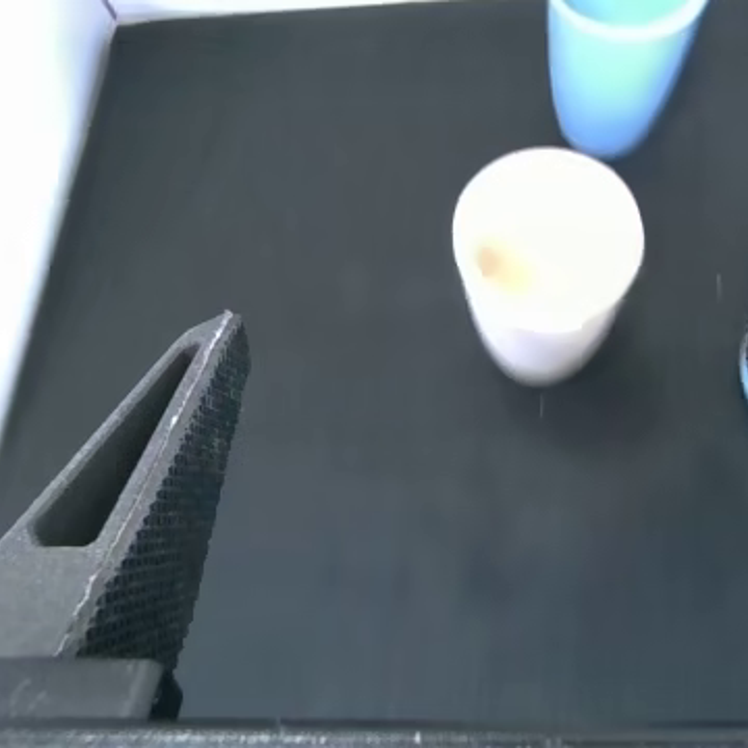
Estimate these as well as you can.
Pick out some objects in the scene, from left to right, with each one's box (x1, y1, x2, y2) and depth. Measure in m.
white cup: [453, 148, 644, 386], 0.324 m
light blue cup: [549, 0, 706, 158], 0.338 m

